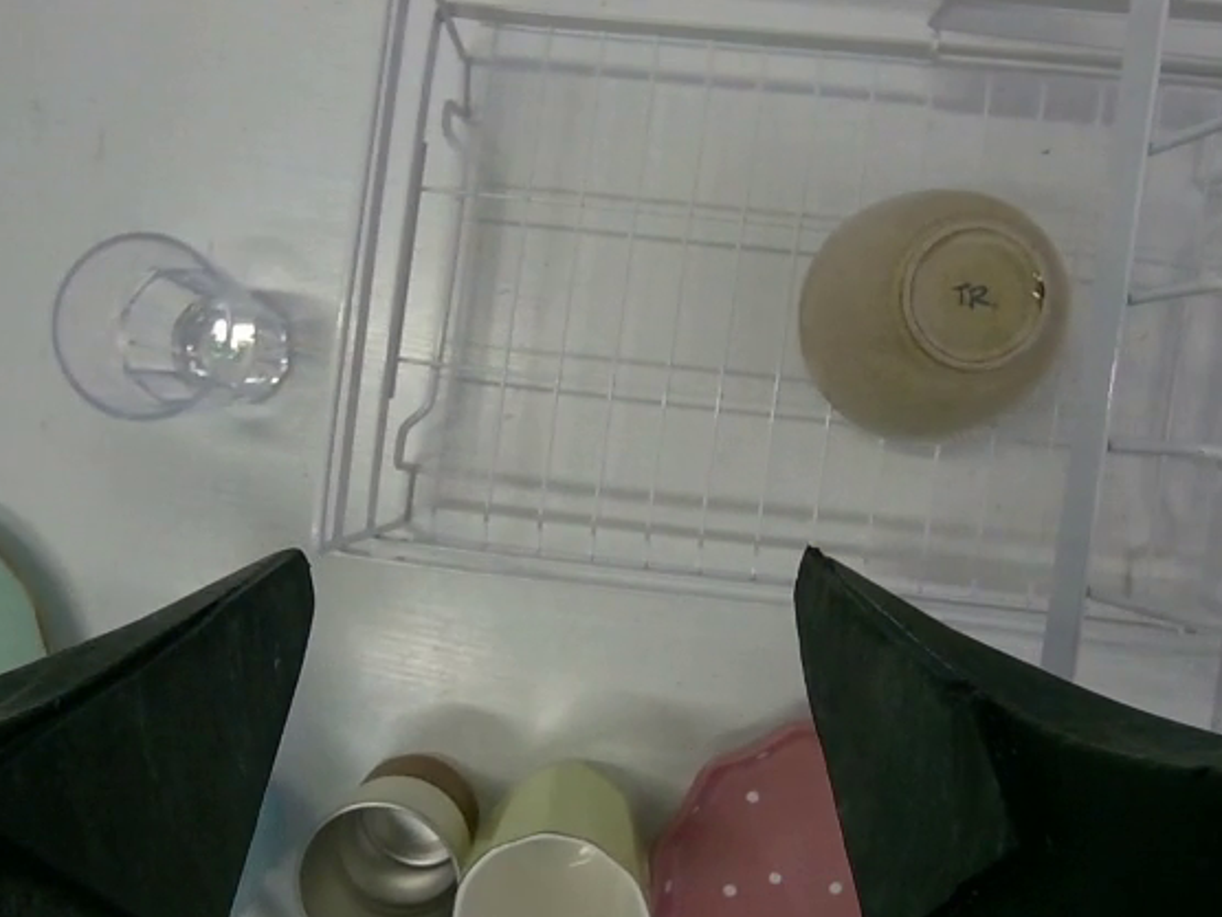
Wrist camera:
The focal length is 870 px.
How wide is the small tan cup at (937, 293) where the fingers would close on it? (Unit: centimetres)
11.2
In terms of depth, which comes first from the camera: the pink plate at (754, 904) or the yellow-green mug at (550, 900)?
yellow-green mug
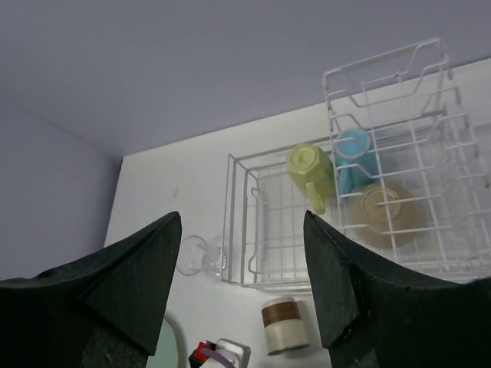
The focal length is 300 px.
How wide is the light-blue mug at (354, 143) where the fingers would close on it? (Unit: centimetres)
6.7
